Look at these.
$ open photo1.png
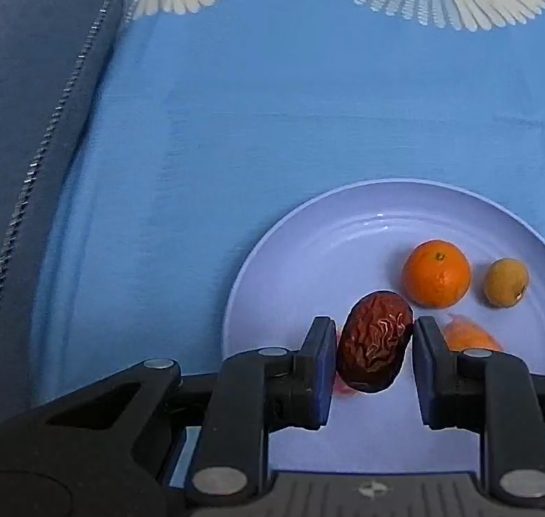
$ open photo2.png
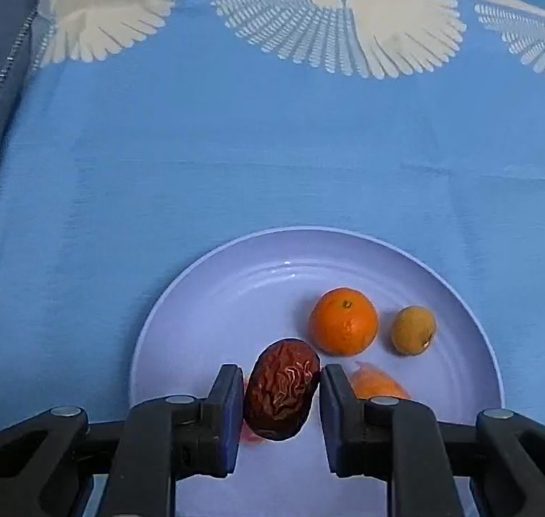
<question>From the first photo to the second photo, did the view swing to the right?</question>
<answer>Yes.</answer>
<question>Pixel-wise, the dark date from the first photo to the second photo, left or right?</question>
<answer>Left.</answer>
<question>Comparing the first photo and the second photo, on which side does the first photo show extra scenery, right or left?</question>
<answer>Left.</answer>
